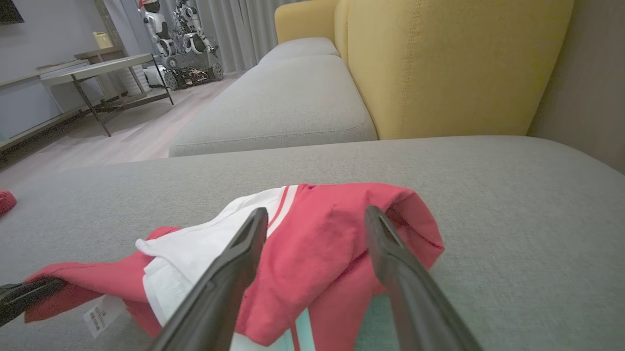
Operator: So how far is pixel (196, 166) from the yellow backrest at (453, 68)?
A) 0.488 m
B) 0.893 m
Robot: A
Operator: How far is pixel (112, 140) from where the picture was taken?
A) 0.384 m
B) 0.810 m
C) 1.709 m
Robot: C
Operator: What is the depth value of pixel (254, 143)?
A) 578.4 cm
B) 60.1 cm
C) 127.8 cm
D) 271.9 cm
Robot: B
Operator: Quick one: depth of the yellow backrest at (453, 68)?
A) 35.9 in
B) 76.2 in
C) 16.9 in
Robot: C
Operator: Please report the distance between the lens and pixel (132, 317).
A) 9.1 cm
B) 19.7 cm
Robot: B
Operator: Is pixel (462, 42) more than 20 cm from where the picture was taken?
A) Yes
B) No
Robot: A
